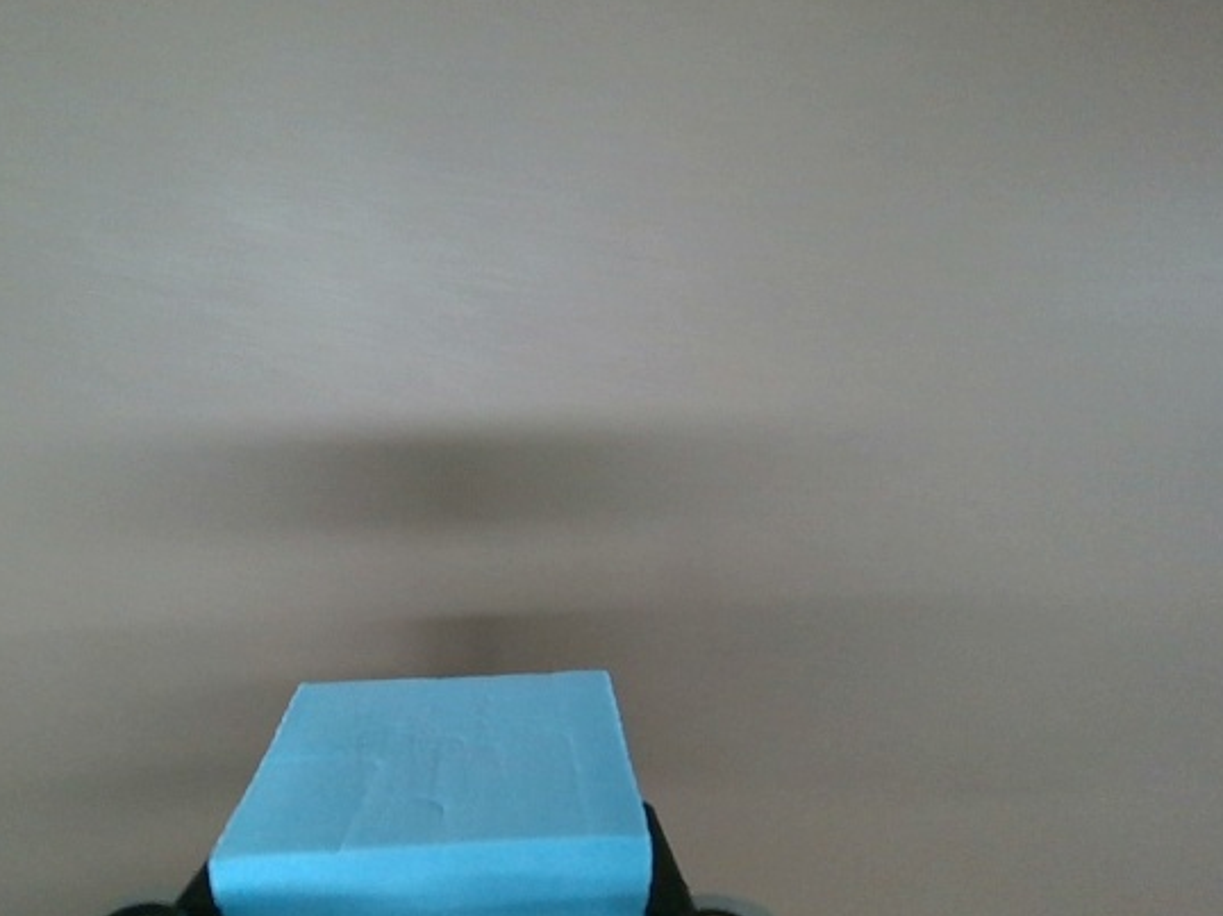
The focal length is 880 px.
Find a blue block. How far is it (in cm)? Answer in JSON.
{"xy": [433, 862], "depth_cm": 12.6}
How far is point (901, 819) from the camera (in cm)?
30.9
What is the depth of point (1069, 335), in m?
0.284
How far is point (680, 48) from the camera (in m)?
0.260
